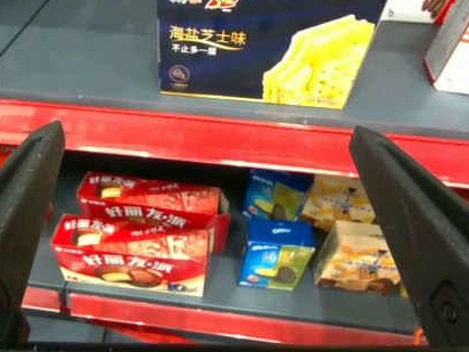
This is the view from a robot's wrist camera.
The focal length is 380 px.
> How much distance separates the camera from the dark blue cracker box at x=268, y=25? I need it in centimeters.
The range from the camera to the dark blue cracker box at x=268, y=25 is 24.0 centimeters.
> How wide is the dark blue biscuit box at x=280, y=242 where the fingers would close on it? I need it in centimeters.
Width-wise, the dark blue biscuit box at x=280, y=242 comes in at 8.2 centimeters.
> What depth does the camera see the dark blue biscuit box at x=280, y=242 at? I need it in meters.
The distance from the camera to the dark blue biscuit box at x=280, y=242 is 0.467 meters.
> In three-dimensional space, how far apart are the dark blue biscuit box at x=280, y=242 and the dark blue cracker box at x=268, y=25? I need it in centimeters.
The distance from the dark blue biscuit box at x=280, y=242 to the dark blue cracker box at x=268, y=25 is 30.7 centimeters.
